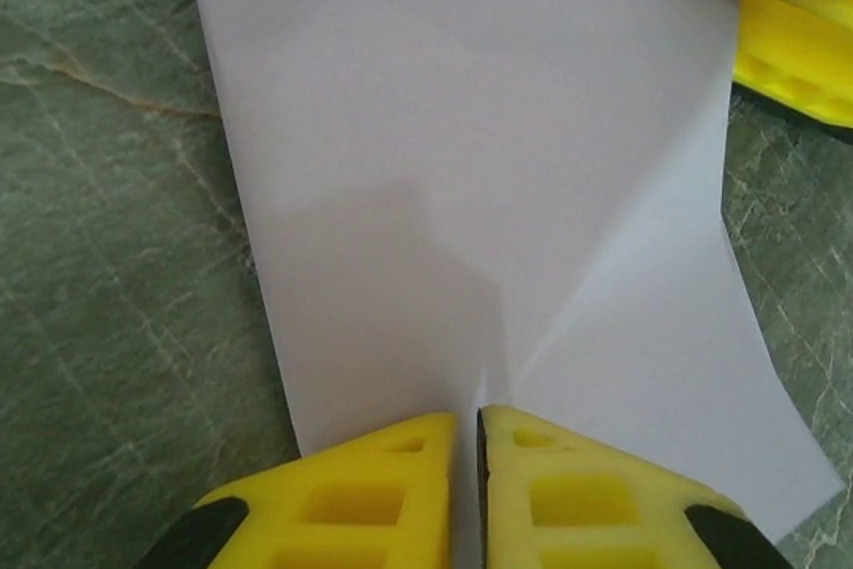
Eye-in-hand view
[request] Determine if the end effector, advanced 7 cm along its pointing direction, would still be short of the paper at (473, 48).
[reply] Nope
